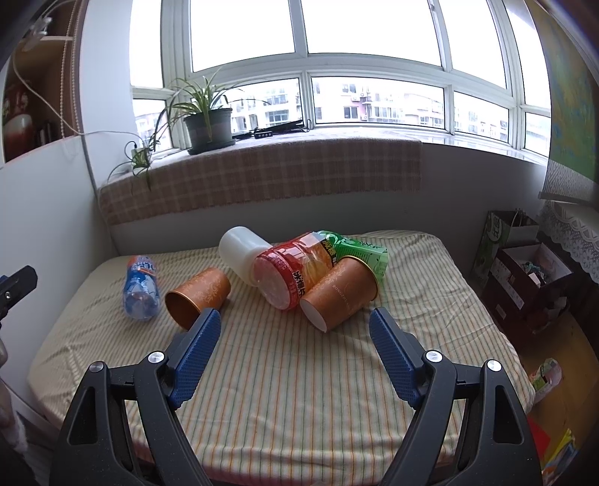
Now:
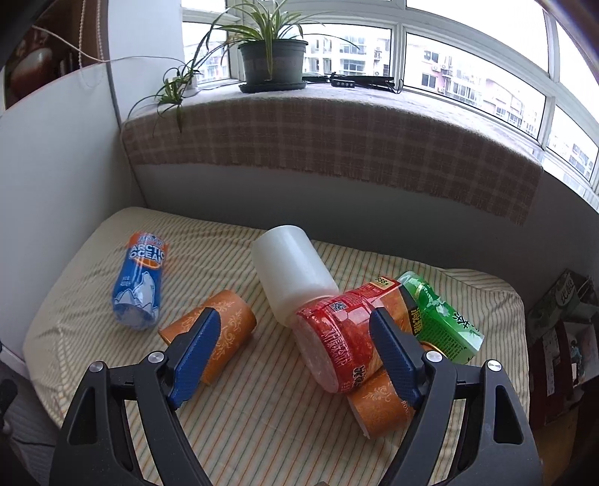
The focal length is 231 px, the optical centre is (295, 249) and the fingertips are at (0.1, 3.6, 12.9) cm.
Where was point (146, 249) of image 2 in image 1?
[144, 264]
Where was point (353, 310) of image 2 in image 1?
[290, 248]
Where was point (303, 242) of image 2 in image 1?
[250, 232]
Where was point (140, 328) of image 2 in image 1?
[146, 318]
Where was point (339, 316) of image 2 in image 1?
[281, 251]
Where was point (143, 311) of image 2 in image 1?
[149, 297]
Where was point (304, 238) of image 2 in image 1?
[250, 231]
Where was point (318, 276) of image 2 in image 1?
[264, 244]
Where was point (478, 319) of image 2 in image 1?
[393, 253]
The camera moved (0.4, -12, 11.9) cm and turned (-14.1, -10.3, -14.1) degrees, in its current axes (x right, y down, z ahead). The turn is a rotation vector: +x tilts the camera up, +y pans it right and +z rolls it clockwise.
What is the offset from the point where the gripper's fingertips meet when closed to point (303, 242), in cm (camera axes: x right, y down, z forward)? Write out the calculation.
In image 1: (250, 232)
Lens distortion: small
Without the rotation = (250, 232) rotated by (14.1, 10.3, 14.1) degrees = (303, 168)
Shift in y = 168 - 242 = -74 px
Pixels from centre = 168 - 249 = -81 px
Depth = (focal length × move down - pixels from centre × move ahead) / shift = (231 × (-12) - (-81) × 11.9) / (-74) = (-2772 - (-963.9)) / (-74) = -1808.1 / (-74) = 24.4 cm
Right of the camera = (x - centre x) × depth / focal length = (303 - 295) × 24.4 / 231 = 0.8 cm
Down from the camera = (y - centre y) × depth / focal length = (242 - 249) × 24.4 / 231 = -0.7 cm
Offset = (right, down, depth) - fingertips = (0.8, -0.7, 24.4) - (0.1, 3.6, 12.9) = (0.7, -4.3, 11.5) cm
Between the fingers? no
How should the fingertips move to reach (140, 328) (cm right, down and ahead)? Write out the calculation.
In image 1: (146, 318)
Lens distortion: too large to triangulate
Depth by eye ≈ 22.2 cm
Right of the camera ≈ -18.8 cm
Down from the camera ≈ 9.7 cm
Offset = (right, down, depth) - fingertips = (-18.8, 9.7, 22.2) - (0.1, 3.6, 12.9) = (-18.9, 6.1, 9.3) cm
Between the fingers? no
